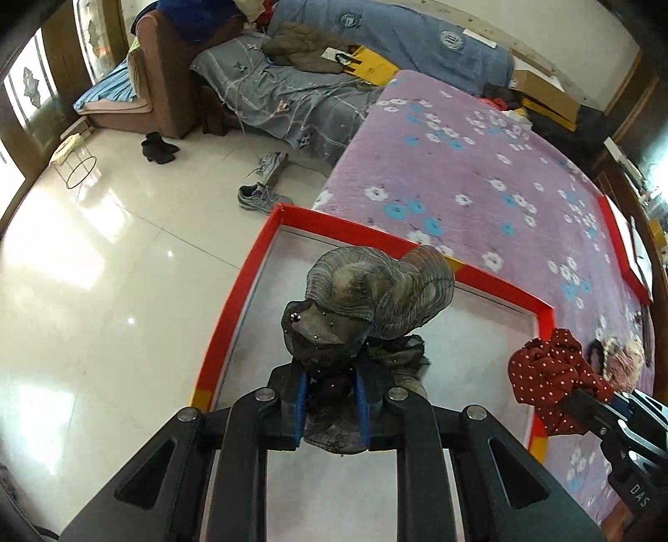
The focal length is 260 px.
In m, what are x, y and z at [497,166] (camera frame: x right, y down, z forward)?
(0.243, -0.166, 0.296)

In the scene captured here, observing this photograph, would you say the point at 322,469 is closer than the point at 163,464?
No

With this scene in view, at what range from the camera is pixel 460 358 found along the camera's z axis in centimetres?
16.8

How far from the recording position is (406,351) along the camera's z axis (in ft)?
0.387

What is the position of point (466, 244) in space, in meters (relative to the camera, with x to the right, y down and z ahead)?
(0.130, -0.034, 0.224)

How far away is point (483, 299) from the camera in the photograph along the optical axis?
188mm

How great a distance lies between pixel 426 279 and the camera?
0.372ft

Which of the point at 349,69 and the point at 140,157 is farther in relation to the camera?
the point at 140,157

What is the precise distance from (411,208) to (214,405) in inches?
8.84

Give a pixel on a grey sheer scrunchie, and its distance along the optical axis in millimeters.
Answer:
(376, 291), 99 millimeters

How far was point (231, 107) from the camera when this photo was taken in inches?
40.36

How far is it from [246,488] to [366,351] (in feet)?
0.238

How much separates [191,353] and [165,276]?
0.363 metres

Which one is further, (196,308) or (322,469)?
(196,308)

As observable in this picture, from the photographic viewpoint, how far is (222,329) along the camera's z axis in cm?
13.2

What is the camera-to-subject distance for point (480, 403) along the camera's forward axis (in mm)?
158

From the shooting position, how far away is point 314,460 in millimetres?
127

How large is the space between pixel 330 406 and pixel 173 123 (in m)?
1.716
